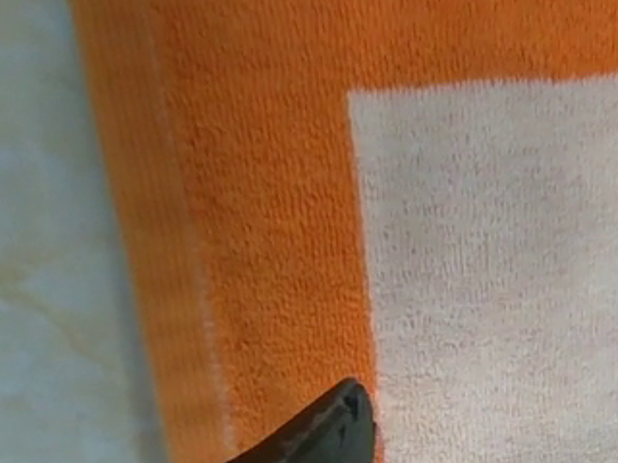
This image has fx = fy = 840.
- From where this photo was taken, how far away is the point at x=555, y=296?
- 21.5 cm
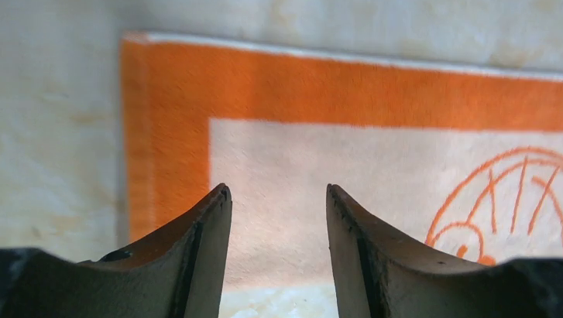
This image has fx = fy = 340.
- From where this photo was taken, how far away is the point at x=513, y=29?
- 27.1 cm
